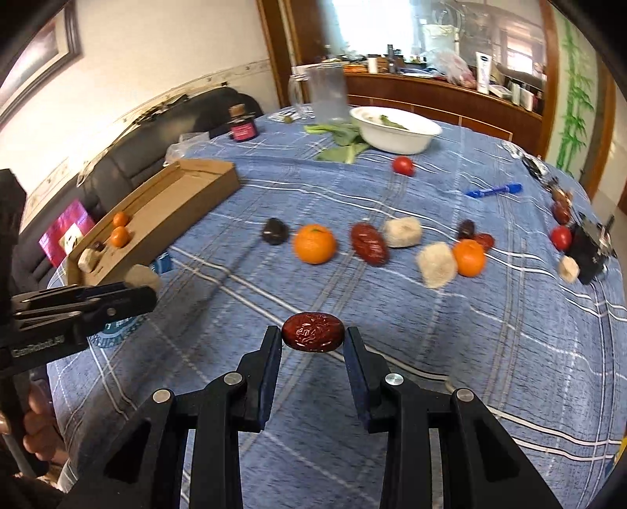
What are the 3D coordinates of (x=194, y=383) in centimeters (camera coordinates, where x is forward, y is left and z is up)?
(15.5, 8.8, -8.7)

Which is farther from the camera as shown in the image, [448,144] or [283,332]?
[448,144]

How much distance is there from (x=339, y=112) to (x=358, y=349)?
18.52 inches

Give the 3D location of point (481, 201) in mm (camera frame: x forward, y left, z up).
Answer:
(221, -201, 80)

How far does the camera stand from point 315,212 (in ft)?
0.854

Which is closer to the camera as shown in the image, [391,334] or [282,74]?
[391,334]

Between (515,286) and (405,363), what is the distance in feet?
0.445

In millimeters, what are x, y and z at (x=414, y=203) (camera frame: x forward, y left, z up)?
(252, -120, 78)

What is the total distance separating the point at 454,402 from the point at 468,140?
0.510 m

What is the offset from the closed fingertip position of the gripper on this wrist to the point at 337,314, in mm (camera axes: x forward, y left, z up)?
(50, -20, 3)

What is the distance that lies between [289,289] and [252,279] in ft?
0.125

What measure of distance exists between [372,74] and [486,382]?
1.086 metres

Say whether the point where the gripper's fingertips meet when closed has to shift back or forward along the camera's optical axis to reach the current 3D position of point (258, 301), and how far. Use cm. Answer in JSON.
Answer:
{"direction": "forward", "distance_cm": 6.8}

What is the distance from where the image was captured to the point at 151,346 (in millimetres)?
178

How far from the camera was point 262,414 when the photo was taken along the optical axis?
6.8 centimetres

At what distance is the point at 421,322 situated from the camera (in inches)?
6.41

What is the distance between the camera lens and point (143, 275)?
0.477ft

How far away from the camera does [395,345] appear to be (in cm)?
15.6

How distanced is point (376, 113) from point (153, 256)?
17.00 inches

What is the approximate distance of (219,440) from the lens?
1.97 inches

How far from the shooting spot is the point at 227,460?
0.045 metres

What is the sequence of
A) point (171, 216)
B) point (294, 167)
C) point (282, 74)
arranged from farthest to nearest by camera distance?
point (282, 74) > point (294, 167) > point (171, 216)

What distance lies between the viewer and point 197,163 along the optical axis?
36.3 cm

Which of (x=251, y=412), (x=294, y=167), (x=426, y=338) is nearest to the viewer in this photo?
(x=251, y=412)

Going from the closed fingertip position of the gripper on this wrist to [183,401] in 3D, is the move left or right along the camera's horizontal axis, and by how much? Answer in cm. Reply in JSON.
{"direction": "left", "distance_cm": 4.6}

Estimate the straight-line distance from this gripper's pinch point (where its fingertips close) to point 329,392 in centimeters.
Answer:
4.6

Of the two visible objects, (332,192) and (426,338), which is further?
(332,192)
